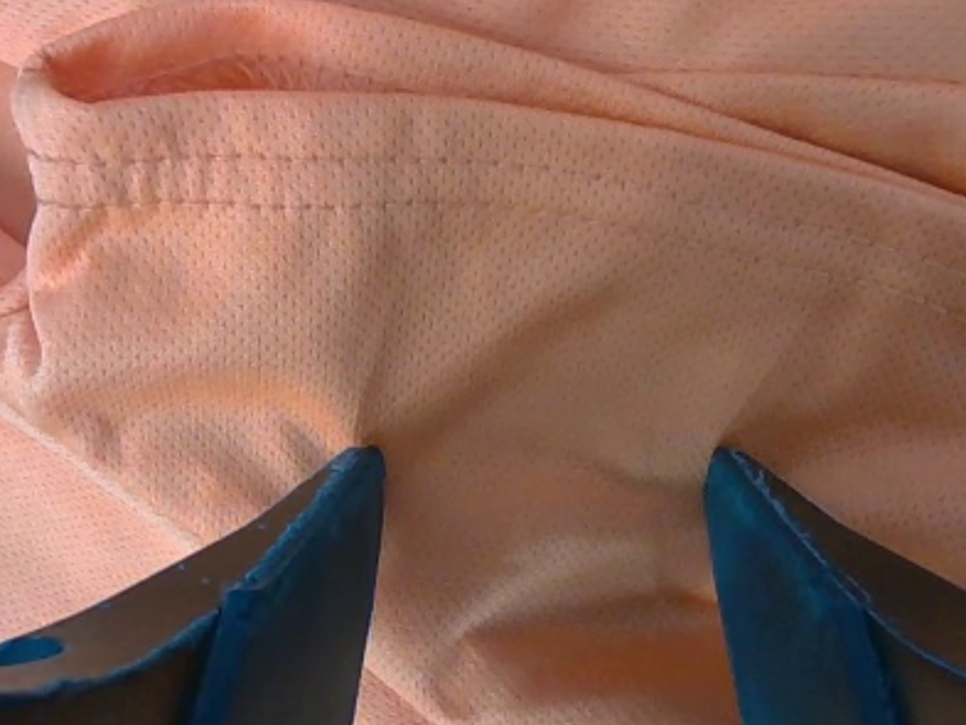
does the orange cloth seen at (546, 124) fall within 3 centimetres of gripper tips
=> Nope.
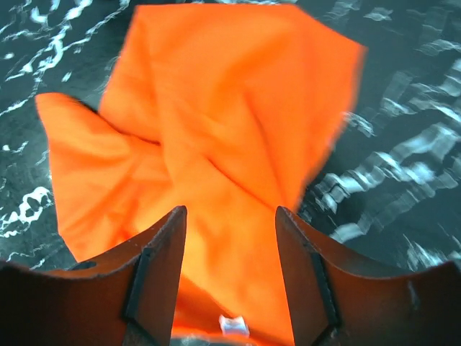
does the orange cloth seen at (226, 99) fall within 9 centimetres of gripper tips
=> Nope.
